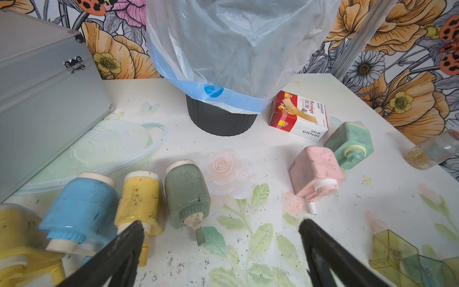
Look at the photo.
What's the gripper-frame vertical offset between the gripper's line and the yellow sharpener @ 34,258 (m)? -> 0.097 metres down
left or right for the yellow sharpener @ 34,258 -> left
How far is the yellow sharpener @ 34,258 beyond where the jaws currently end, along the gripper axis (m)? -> 0.037 metres
